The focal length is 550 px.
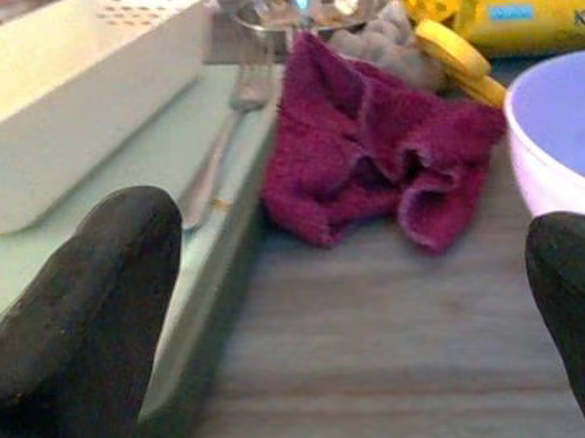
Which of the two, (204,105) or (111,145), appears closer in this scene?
(111,145)

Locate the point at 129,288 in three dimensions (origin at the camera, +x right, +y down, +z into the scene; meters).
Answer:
(-0.022, 0.009, 0.076)

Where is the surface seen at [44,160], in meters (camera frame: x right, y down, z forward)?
(-0.093, -0.022, 0.208)

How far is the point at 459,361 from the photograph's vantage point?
0.175m

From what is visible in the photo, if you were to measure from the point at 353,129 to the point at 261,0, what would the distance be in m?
0.261

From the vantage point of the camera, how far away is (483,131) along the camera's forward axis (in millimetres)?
235

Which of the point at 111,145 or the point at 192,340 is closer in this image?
the point at 192,340

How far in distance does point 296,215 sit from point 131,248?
5.88 inches

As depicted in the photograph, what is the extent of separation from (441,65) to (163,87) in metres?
0.153

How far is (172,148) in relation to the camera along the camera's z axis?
26.2 centimetres

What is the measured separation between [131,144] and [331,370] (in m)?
0.152

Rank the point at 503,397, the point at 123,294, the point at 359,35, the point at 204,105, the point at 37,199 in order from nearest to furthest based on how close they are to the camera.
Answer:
1. the point at 123,294
2. the point at 503,397
3. the point at 37,199
4. the point at 204,105
5. the point at 359,35

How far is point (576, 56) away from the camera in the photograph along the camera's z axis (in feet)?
0.685

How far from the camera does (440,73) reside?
0.994ft

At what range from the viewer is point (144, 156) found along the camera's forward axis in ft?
0.842

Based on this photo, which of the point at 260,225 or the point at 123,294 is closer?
the point at 123,294

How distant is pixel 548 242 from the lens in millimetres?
89

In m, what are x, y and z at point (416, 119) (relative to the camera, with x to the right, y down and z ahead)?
(0.059, -0.047, 0.251)

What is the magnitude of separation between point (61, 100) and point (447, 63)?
7.55 inches

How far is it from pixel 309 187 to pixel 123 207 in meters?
0.143

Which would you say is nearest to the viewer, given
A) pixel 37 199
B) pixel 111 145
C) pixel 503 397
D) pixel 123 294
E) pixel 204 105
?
pixel 123 294

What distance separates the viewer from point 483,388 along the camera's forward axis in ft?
0.546

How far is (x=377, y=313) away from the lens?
195 mm
